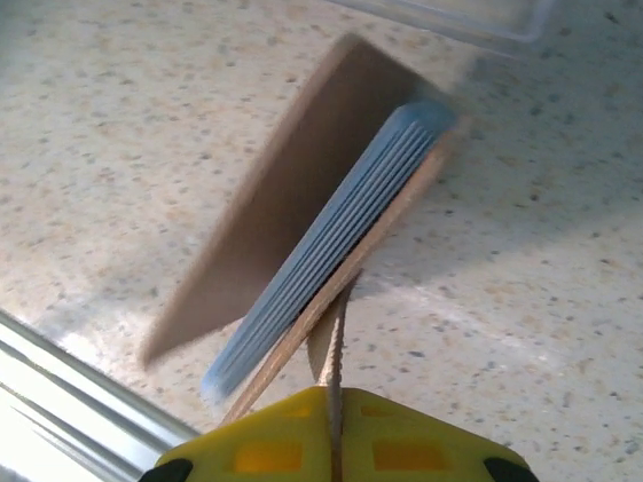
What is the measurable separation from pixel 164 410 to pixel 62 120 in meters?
0.150

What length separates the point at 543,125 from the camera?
13.8cm

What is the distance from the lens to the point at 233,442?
6.8cm

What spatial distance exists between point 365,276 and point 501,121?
73 millimetres

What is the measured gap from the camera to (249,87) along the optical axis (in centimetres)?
17.0

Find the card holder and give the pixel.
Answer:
(293, 212)

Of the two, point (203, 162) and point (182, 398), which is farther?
point (182, 398)

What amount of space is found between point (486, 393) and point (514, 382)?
0.011 metres

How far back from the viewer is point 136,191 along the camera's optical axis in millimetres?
202

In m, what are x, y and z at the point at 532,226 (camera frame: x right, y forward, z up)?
(0.070, 0.146, 0.005)

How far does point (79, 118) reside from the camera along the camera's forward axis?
0.203 metres

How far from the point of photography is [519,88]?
0.138 metres

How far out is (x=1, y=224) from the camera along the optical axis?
0.789 ft

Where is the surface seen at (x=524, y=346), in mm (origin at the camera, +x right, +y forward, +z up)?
(72, 157, -37)

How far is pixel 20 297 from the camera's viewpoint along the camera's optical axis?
25.0 centimetres

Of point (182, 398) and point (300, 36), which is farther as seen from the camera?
point (182, 398)

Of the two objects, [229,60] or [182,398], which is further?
[182,398]
